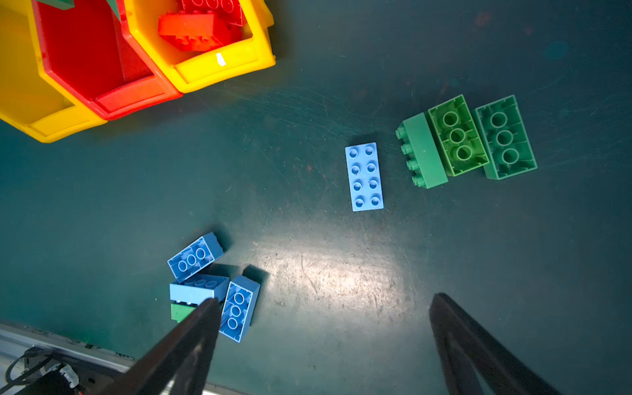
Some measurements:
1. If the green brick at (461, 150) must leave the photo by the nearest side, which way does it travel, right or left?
Right.
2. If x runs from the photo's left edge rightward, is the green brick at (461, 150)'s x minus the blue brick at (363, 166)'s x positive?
Yes.
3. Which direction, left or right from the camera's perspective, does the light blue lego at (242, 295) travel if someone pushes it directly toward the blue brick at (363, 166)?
Right.
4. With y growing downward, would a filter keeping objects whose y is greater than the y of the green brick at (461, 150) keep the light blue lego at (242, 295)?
Yes.
